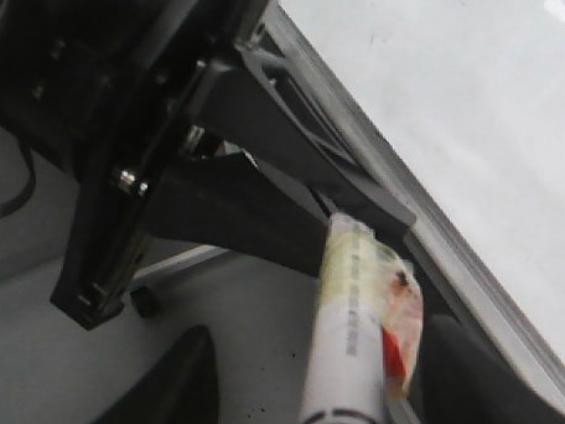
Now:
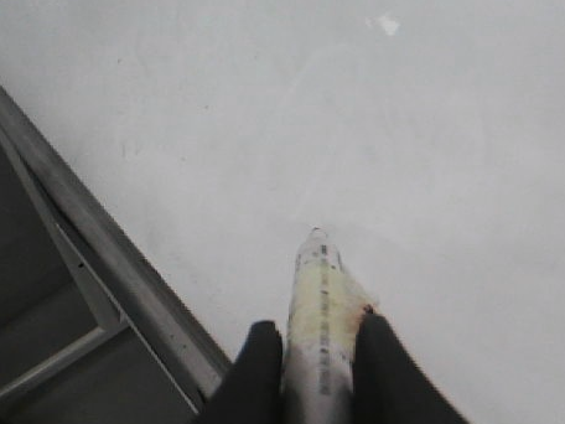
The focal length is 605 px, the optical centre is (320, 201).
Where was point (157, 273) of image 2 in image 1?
[387, 143]
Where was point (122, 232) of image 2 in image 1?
[358, 107]
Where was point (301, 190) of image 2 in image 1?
[547, 78]
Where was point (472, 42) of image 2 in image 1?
out of view
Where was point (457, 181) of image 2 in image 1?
out of view
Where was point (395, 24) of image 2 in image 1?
out of view
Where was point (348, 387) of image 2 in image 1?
on the gripper
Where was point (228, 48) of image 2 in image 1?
out of view
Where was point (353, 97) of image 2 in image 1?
out of view
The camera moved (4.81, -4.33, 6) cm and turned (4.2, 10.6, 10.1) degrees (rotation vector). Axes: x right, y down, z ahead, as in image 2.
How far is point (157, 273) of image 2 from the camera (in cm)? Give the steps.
Match in image 1: (387, 143)
Lens distortion: small
Corrected for the turn = (387, 143) rotated by (-4.2, -10.6, -10.1) degrees = (268, 187)
Disparity in x = 268 - 157 = 111 px
Pixels from centre = 268 - 320 = -52 px
Depth = (focal length × move right - pixels from centre × move ahead) / disparity = (605 × 4.81 - (-52) × 6) / 111 = (2910.05 - (-312)) / 111 = 3222.05 / 111 = 29.0 cm
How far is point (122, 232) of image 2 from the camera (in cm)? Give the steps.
Match in image 1: (358, 107)
Lens distortion: small
Corrected for the turn = (358, 107) rotated by (-4.2, -10.6, -10.1) degrees = (233, 156)
Disparity in x = 233 - 122 = 111 px
Pixels from centre = 233 - 320 = -87 px
Depth = (focal length × move right - pixels from centre × move ahead) / disparity = (605 × 4.81 - (-87) × 6) / 111 = (2910.05 - (-522)) / 111 = 3432.05 / 111 = 30.9 cm
